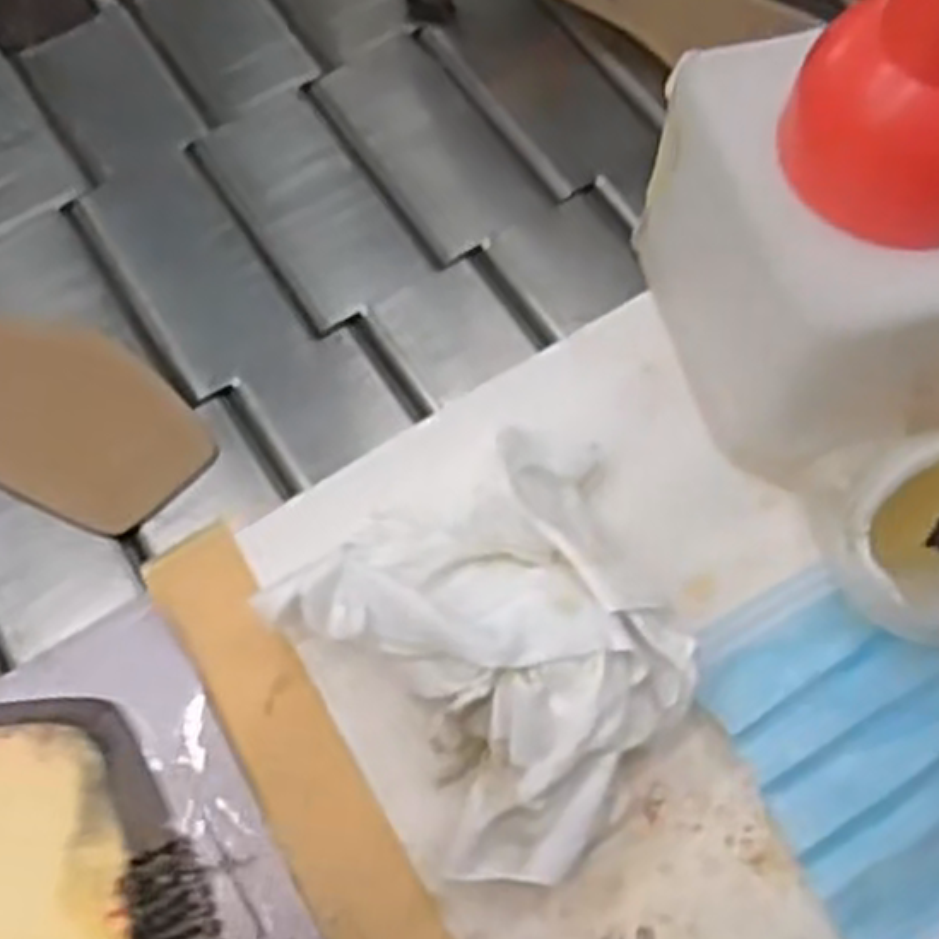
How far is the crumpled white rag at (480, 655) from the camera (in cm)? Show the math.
Opposite edges: (353, 534), (575, 869)
True size: about 12.9 cm
Size in the image = sqrt((575 - 353)^2 + (869 - 534)^2) = 402 px
Focal length: about 1290 px
Depth = focal length * true size / size in the image = 1290 * 12.9 / 402 = 41.4 cm
